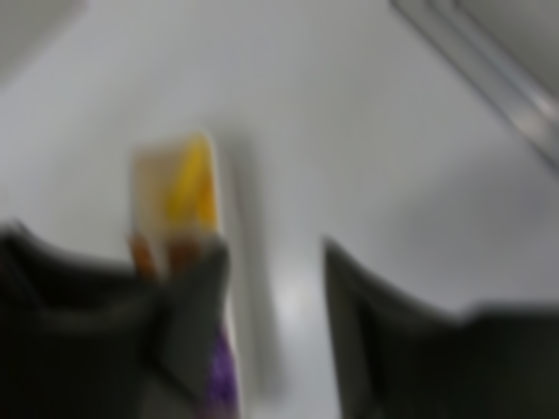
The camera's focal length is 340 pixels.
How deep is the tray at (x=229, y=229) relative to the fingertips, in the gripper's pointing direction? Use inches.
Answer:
roughly 4.4 inches
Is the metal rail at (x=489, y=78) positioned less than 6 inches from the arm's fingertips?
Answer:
no
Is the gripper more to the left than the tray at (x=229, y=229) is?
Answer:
no
